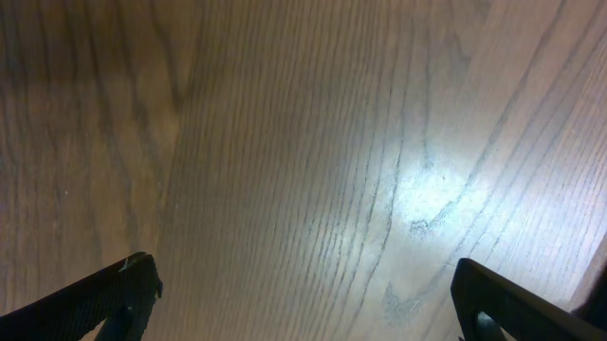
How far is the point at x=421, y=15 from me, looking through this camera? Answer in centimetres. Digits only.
19.9

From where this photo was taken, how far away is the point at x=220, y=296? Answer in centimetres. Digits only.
23.1

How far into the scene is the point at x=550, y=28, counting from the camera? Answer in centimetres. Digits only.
21.4

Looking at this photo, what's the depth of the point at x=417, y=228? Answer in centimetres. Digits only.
24.0

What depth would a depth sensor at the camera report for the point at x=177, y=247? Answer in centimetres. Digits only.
21.7

